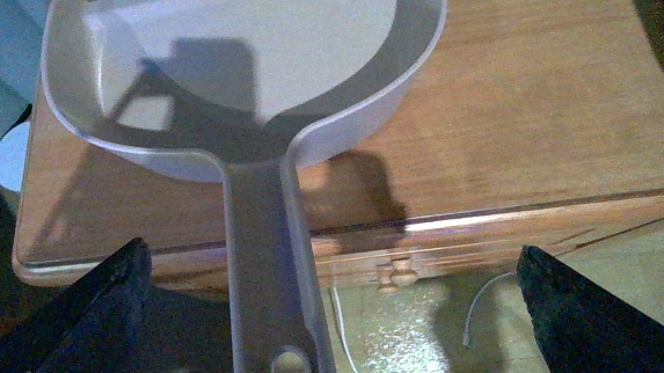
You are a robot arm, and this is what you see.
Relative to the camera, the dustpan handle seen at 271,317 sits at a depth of 160 mm.
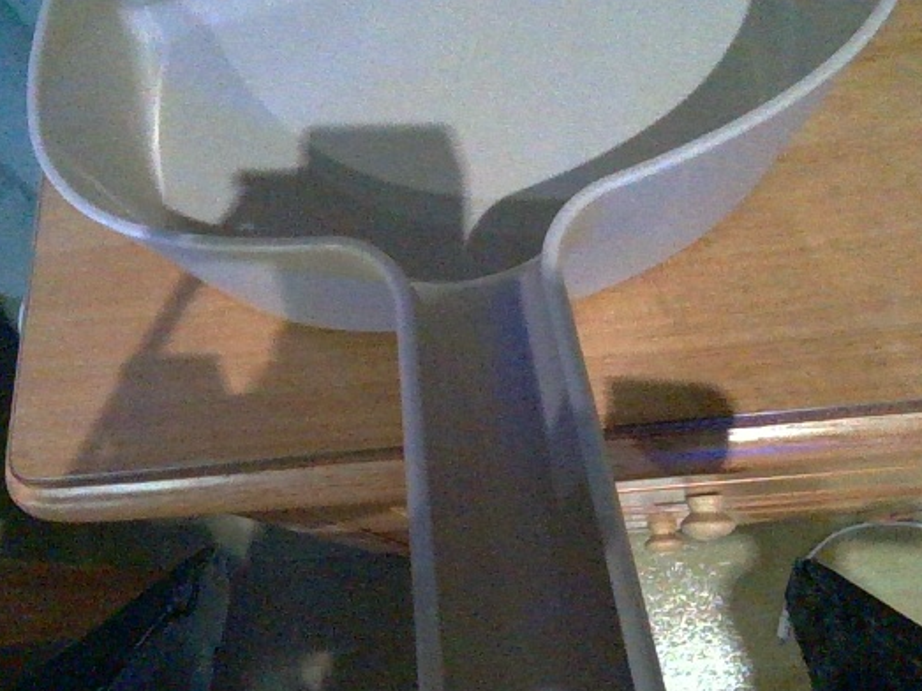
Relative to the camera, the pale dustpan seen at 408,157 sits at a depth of 212 mm.
